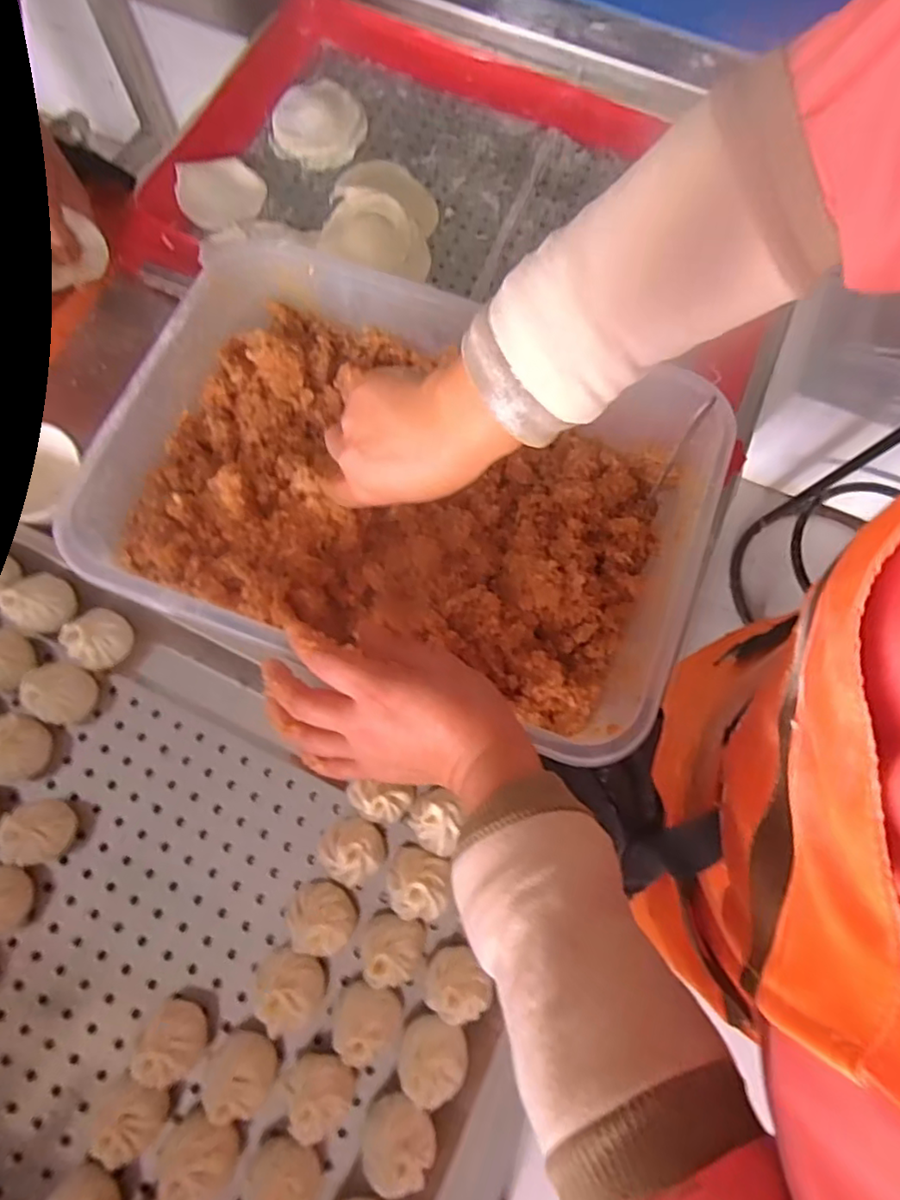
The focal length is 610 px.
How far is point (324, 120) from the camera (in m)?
0.601
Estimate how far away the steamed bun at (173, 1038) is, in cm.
34.4
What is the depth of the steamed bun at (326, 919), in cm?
36.1
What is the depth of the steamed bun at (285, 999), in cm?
35.3
